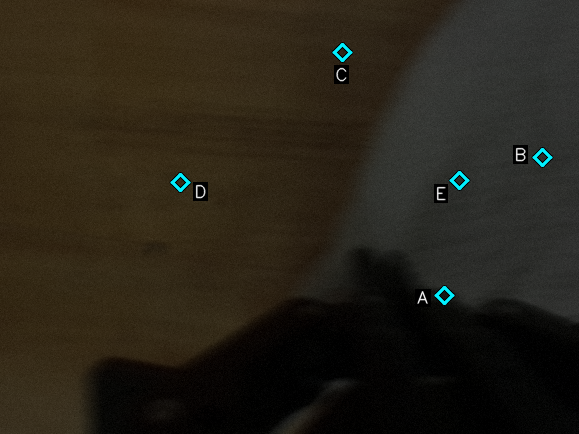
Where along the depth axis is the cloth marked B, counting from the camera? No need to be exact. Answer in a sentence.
The z-distance from the camera to the cloth marked B is 173 mm.
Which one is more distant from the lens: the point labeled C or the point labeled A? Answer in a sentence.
From the camera's viewpoint, the farther of the point labeled C and the point labeled A is the point labeled C.
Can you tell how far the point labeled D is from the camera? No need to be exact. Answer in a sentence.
Measured from the camera, the point labeled D is 213 mm away.
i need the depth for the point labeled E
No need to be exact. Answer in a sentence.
From where the picture was taken, the point labeled E is about 177 mm away.
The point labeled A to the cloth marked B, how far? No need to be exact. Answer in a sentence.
The segment joining the point labeled A and the cloth marked B has a length of 84 mm.
